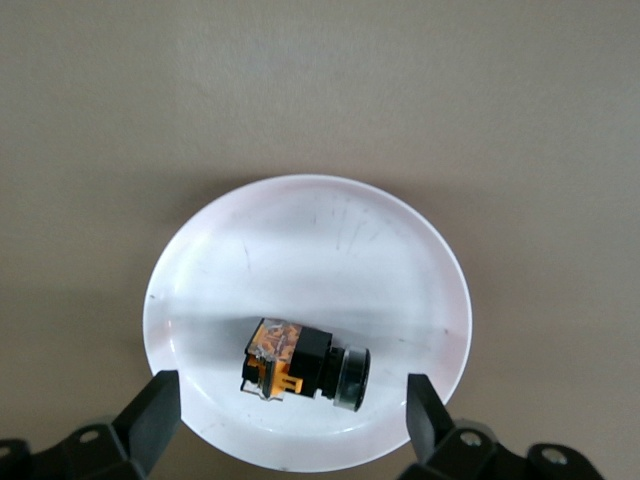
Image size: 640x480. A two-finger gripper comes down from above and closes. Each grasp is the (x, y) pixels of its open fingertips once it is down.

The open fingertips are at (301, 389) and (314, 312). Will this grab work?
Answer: Yes

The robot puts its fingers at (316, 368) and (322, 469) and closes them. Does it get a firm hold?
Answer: No

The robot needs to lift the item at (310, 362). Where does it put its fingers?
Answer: [[288, 405], [329, 295]]

